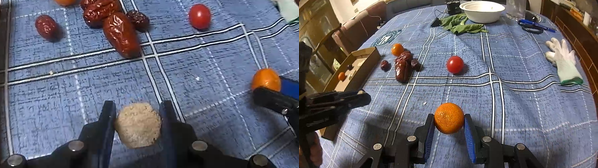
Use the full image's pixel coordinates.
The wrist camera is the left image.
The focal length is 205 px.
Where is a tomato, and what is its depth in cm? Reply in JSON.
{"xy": [198, 16], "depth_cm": 23.4}
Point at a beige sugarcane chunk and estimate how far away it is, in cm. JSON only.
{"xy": [138, 129], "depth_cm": 10.1}
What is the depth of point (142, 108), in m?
0.108
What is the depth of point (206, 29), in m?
0.251
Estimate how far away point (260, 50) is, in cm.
24.1
